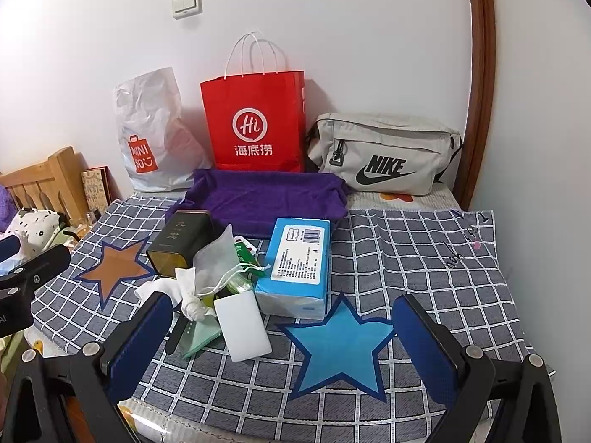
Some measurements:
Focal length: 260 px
Question: To reach the blue star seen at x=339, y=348 starting at the white sponge block seen at x=239, y=316, which would be the wrong way to move in the image, left or right?
Answer: Left

Question: Scanning the image like a line of Arabic text, which would you come to first, the white sponge block seen at x=239, y=316 or the blue star?
Answer: The blue star

